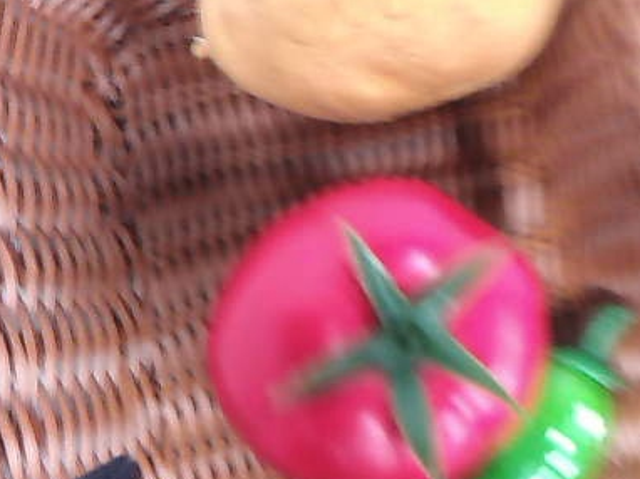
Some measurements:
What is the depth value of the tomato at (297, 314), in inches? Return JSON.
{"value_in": 6.7}

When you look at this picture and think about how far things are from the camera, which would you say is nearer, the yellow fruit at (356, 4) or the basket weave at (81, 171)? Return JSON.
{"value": "yellow fruit"}

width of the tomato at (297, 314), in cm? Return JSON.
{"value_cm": 7.5}

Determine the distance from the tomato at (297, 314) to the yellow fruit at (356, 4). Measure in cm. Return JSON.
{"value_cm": 7.3}

